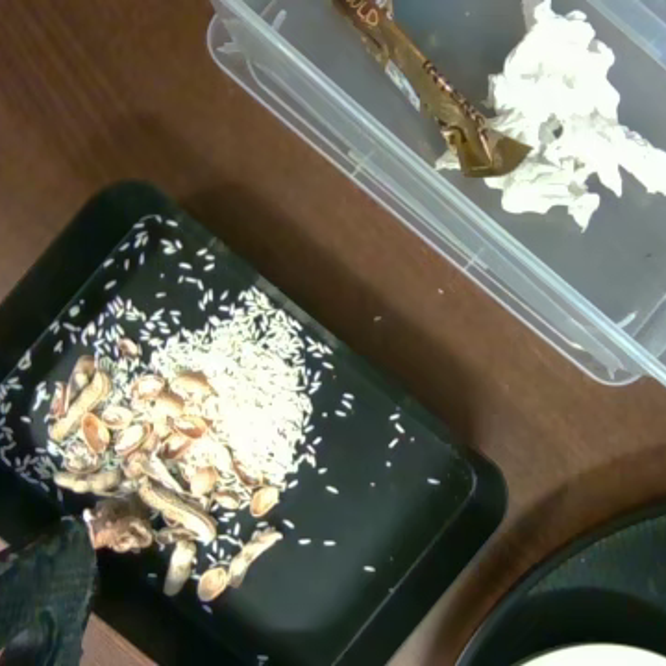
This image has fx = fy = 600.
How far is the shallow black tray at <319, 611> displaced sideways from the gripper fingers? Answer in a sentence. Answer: The left/right gap between the gripper fingers and the shallow black tray at <319, 611> measures 0.042 m left.
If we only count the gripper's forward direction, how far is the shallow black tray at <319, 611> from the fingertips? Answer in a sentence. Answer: Depth-wise, along the approach, the shallow black tray at <319, 611> lies in front of the fingers by 0.168 m.
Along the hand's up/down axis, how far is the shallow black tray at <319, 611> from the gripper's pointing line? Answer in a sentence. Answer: The vertical component of the shallow black tray at <319, 611>'s offset from the gripper axis, in the wrist image, is 0.221 m down.
